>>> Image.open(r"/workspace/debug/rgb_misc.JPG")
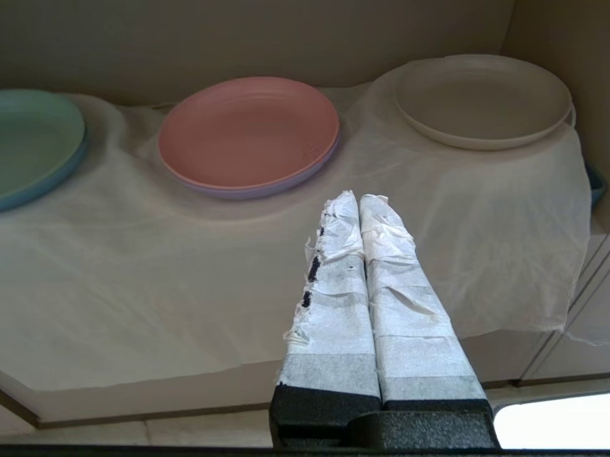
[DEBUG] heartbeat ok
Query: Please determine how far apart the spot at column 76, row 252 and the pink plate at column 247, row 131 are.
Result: 8.7 inches
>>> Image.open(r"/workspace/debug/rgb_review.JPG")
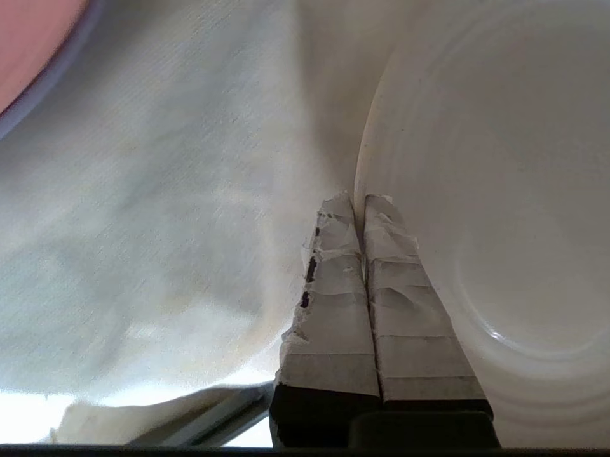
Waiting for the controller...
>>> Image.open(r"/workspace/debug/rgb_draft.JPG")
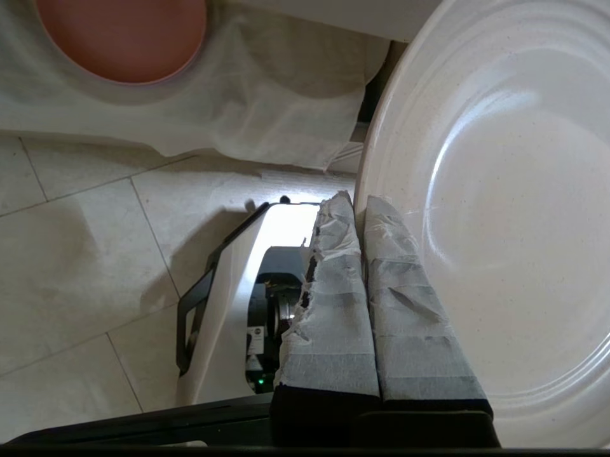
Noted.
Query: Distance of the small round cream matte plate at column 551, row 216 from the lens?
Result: 6.7 inches
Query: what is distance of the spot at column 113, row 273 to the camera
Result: 39.0 inches
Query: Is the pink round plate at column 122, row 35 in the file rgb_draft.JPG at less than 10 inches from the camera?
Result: no
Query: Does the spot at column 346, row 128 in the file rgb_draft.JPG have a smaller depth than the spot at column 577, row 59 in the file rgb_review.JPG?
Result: no
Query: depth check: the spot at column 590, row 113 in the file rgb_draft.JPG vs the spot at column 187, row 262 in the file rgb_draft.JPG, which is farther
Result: the spot at column 187, row 262 in the file rgb_draft.JPG
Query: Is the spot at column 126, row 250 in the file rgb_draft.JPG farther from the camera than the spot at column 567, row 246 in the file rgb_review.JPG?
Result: yes
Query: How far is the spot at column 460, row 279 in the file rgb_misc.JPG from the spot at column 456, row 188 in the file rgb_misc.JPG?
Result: 4.0 inches
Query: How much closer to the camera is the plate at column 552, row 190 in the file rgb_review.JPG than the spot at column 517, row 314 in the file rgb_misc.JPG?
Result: 12.0 inches
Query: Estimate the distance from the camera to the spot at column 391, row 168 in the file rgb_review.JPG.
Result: 6.1 inches
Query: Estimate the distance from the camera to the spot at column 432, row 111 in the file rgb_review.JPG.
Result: 6.1 inches
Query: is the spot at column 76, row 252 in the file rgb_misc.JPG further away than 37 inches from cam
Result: no
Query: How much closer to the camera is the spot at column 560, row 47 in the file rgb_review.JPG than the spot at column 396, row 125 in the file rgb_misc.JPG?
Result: 12.3 inches
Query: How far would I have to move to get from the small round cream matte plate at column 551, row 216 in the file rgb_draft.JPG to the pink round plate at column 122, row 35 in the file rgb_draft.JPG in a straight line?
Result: 21.9 inches
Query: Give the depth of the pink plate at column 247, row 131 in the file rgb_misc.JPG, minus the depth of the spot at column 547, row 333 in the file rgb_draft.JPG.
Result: 12.2 inches
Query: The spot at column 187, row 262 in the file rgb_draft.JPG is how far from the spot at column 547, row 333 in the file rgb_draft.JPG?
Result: 37.5 inches
